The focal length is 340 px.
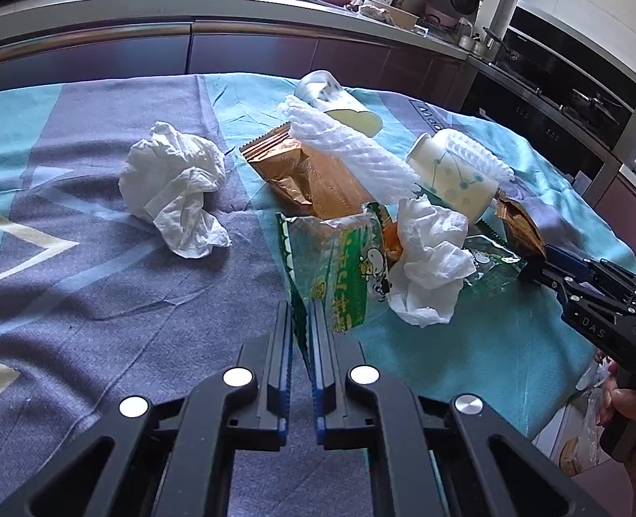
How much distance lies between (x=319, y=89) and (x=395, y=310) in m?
0.23

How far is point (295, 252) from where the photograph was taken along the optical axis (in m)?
0.13

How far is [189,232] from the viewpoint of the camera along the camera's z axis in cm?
18.1

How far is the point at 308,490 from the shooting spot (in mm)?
117

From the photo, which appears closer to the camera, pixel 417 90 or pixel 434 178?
pixel 434 178

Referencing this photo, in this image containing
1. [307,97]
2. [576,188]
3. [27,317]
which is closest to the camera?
[27,317]

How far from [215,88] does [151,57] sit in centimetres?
26.8

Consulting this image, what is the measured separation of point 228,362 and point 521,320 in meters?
0.21

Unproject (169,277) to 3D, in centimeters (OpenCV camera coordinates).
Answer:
(-7.8, 1.1, 16.6)

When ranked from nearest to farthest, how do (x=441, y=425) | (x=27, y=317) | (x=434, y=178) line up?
(x=441, y=425)
(x=27, y=317)
(x=434, y=178)

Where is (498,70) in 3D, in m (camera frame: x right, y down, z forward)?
(0.885, -0.863, 1.259)

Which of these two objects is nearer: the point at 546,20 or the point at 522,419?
the point at 522,419

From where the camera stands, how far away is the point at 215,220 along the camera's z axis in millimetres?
188

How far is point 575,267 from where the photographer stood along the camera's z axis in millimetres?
236

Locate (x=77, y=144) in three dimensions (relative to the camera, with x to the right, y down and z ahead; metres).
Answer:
(-0.187, -0.084, 0.202)

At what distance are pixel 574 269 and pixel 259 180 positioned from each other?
0.28 metres

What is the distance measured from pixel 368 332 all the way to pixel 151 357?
11.3cm

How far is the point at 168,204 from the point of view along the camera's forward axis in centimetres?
17.7

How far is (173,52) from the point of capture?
479 millimetres

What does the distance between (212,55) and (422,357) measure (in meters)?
0.63

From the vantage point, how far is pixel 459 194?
0.25 metres

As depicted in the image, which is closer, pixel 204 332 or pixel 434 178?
pixel 204 332

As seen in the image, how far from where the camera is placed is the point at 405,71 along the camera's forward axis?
104.6cm
